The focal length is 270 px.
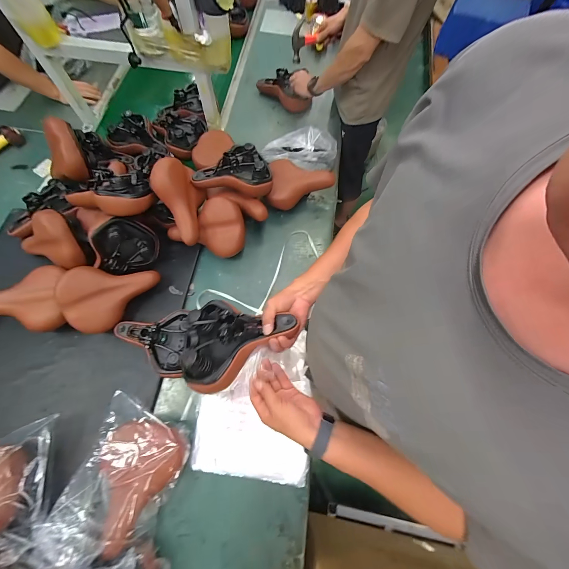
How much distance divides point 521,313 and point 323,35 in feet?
4.25

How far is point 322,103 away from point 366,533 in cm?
158.1

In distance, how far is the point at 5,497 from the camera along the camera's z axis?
59.0 centimetres

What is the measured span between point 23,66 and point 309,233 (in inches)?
51.98

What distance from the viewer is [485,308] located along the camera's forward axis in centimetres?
17.8

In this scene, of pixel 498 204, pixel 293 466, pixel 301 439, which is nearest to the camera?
pixel 498 204

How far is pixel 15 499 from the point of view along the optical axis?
1.966 ft

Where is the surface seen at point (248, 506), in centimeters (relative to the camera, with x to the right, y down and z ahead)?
(-9.2, 56.5, 68.3)

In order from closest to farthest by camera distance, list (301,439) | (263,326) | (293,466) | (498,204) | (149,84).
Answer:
(498,204) → (301,439) → (263,326) → (293,466) → (149,84)

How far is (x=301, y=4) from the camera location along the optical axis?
1457mm

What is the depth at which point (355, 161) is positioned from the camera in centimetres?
126.9

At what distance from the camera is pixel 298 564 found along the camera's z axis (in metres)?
0.64

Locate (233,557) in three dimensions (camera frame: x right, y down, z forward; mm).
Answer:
(-121, 653, 643)

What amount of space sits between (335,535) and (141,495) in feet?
1.85

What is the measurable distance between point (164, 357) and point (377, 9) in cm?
108.7

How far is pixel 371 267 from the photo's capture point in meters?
0.30

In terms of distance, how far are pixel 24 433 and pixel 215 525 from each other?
519 millimetres

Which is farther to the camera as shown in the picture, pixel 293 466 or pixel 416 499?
pixel 293 466

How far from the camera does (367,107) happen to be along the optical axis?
985 millimetres

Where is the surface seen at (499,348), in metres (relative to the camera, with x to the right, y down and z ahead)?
(0.137, 0.041, 0.172)

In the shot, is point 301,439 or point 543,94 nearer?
point 543,94

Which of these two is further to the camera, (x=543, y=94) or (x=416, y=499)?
(x=416, y=499)

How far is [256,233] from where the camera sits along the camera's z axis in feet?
3.15
